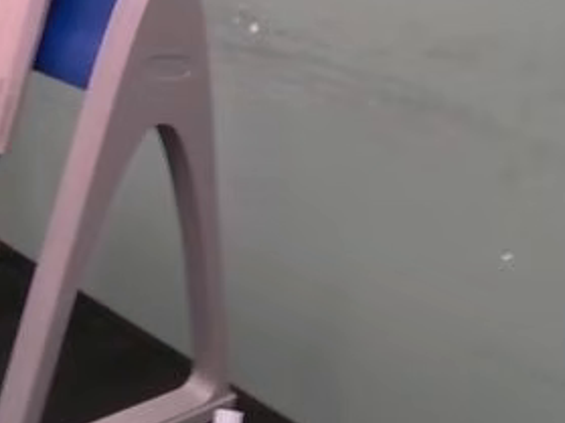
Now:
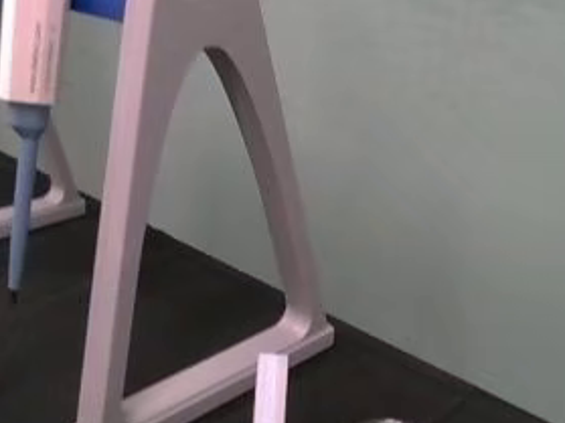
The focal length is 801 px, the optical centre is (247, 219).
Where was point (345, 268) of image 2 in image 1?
[239, 338]
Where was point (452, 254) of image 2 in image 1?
[343, 335]
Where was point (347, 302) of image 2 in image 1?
[237, 371]
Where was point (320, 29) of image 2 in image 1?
[243, 109]
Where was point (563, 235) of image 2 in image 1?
[446, 329]
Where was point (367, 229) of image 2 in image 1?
[265, 303]
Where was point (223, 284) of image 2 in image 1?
[131, 342]
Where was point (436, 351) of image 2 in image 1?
out of view
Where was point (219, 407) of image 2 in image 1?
out of view
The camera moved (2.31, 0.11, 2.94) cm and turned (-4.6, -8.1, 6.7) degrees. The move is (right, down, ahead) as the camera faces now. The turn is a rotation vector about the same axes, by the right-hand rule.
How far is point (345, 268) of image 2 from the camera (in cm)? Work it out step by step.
Match in image 1: (239, 338)
Lens distortion: small
With the camera's turn undone = (239, 338) rotated by (4.6, 8.1, -6.7) degrees = (362, 267)
Shift in x = 362 − 345 = 17 px
Pixels from centre = 362 − 247 = 115 px
Depth = (focal length × move right − pixels from centre × move ahead) / shift = (801 × 2.31 − 115 × 2.94) / 17 = (1850.31 − 338.1) / 17 = 1512.21 / 17 = 89.0 cm
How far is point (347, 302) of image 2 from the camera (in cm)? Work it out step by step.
Match in image 1: (237, 371)
Lens distortion: small
With the camera's turn undone = (237, 371) rotated by (4.6, 8.1, -6.7) degrees = (364, 300)
Shift in x = 364 − 347 = 17 px
Pixels from centre = 364 − 247 = 117 px
Depth = (focal length × move right − pixels from centre × move ahead) / shift = (801 × 2.31 − 117 × 2.94) / 17 = (1850.31 − 343.98) / 17 = 1506.33 / 17 = 88.6 cm
